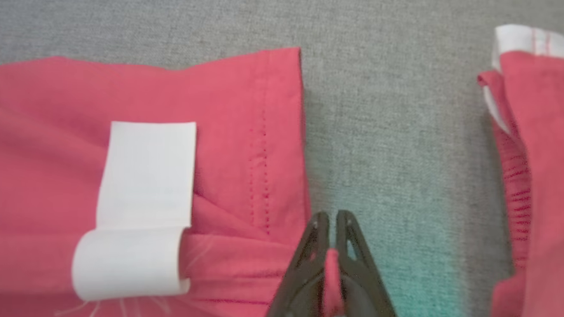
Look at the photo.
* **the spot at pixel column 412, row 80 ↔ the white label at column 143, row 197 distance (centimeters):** 11.2
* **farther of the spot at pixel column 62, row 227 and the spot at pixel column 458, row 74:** spot at pixel column 458, row 74
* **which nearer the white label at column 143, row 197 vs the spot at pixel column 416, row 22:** white label at column 143, row 197
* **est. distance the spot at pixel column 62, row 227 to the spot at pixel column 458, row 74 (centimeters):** 15.7
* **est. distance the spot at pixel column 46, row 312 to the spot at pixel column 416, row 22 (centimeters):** 18.2
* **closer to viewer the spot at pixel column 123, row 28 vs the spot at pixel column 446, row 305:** spot at pixel column 446, row 305
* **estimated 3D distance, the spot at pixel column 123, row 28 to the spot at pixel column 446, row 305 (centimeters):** 18.0
